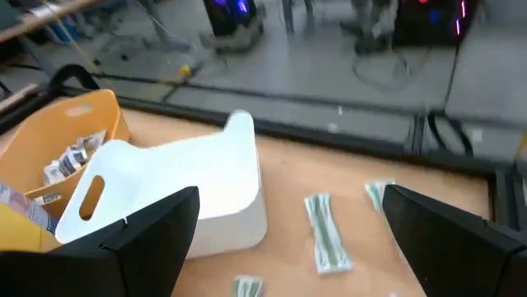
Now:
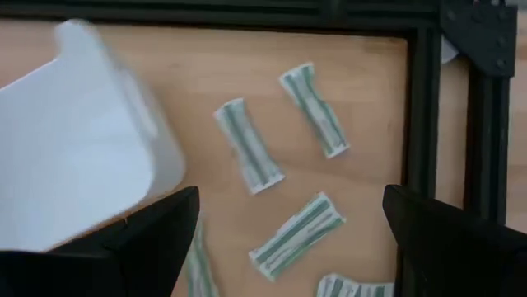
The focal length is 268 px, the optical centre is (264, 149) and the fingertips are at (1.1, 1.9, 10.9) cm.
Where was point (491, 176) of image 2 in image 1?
out of view
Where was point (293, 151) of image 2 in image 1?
[366, 247]
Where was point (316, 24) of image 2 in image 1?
[401, 154]
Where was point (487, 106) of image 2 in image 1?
out of view
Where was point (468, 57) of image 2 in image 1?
out of view
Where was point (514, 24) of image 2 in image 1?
out of view
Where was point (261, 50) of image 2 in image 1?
[353, 165]
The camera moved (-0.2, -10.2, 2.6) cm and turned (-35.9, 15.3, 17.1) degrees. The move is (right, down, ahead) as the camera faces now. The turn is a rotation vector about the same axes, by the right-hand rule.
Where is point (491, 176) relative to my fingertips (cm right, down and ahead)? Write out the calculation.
Match in image 1: out of view, so can't triangulate
Depth by eye ≈ 21.5 cm
Right of the camera ≈ 18.5 cm
Down from the camera ≈ 2.1 cm
From the fingertips = (right, down, depth) - fingertips = (18.5, 2.1, 21.5) - (1.1, 1.9, 10.9) = (17.4, 0.2, 10.6) cm
Would closing now pinch that exact spot? no
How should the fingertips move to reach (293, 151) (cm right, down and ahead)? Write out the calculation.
Match in image 1: (366, 247)
Lens distortion: small
With the camera's turn undone = (366, 247) rotated by (35.9, -15.3, -17.1) degrees = (287, 52)
Parallax in y = 52 - 151 = -99 px
Pixels from centre = 52 - 149 = -97 px
Depth = (focal length × move down - pixels from centre × move ahead) / parallax = (268 × (-10.2) - (-97) × 2.6) / (-99) = (-2733.6 - (-252.2)) / (-99) = -2481.4 / (-99) = 25.1 cm
Right of the camera = (x - centre x) × depth / focal length = (293 - 264) × 25.1 / 268 = 2.7 cm
Down from the camera = (y - centre y) × depth / focal length = (151 - 149) × 25.1 / 268 = 0.2 cm
From the fingertips = (right, down, depth) - fingertips = (2.7, 0.2, 25.1) - (1.1, 1.9, 10.9) = (1.6, -1.7, 14.2) cm
Would closing now pinch that exact spot? no
